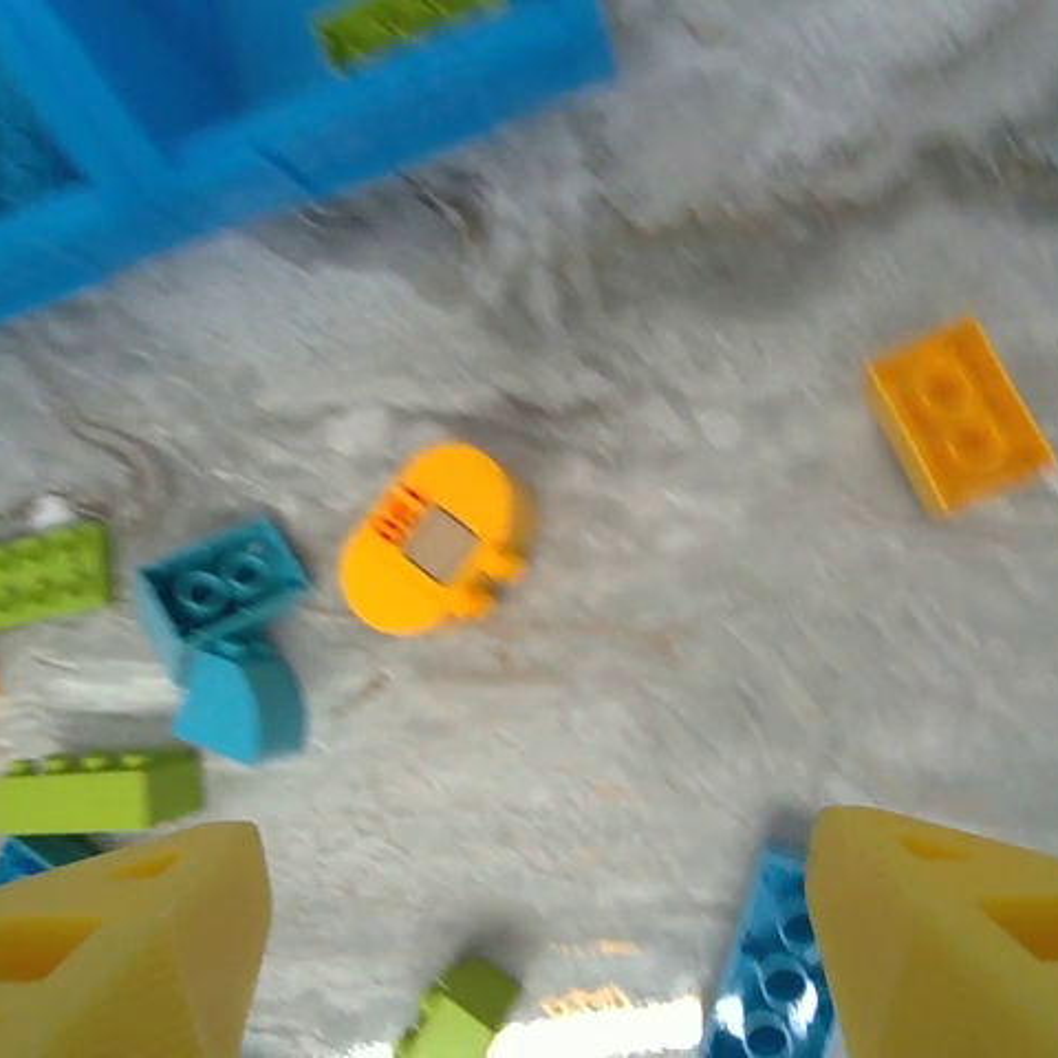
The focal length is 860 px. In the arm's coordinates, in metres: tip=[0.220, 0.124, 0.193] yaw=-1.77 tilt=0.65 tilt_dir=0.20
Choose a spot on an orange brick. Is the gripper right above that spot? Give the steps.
Orange brick: pixel (959, 411)
Where the gripper would land: (698, 725)
Offset right in the picture: about 0.076 m
Offset up in the picture: about 0.087 m
Picture right, in the arm's axes = (cos(yaw), sin(yaw)) = (cos(-1.77), sin(-1.77)) = (-0.198, -0.980)
Picture up, in the arm's axes = (-sin(yaw), cos(yaw)) = (0.980, -0.198)
Move = offset right * picture right + offset up * picture up = 0.076 * (-0.198, -0.980) + 0.087 * (0.980, -0.198) = (0.070, -0.092) m
New position = tip + move = (0.220, 0.124) + (0.070, -0.092) = (0.290, 0.032) m
Distance to move = sqrt(0.070^2 + (-0.092)^2) = 0.116 m
Lined up (within 0.02 m)? 0.116 >= 0.02, so no
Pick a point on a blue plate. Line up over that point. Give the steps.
Blue plate: pixel (779, 970)
Where the gripper would land: (698, 725)
Offset right in the picture: about 0.020 m
Offset up in the picture: about -0.067 m
Picture right, in the arm's axes = (cos(yaw), sin(yaw)) = (cos(-1.77), sin(-1.77)) = (-0.198, -0.980)
Picture up, in the arm's axes = (-sin(yaw), cos(yaw)) = (0.980, -0.198)
Move = offset right * picture right + offset up * picture up = 0.020 * (-0.198, -0.980) + (-0.067) * (0.980, -0.198) = (-0.070, -0.006) m
New position = tip + move = (0.220, 0.124) + (-0.070, -0.006) = (0.150, 0.118) m
Distance to move = sqrt((-0.070)^2 + (-0.006)^2) = 0.070 m
Lined up to begin with (within 0.02 m)? 0.070 >= 0.02, so no
